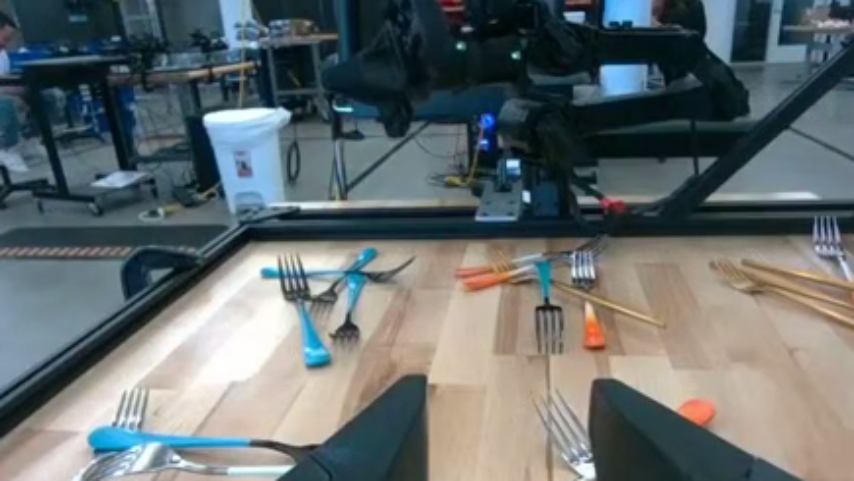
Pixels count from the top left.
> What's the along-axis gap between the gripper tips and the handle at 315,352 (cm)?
35.3 centimeters
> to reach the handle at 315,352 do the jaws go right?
no
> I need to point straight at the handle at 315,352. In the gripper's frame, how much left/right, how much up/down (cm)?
left 11.9 centimeters and down 15.8 centimeters
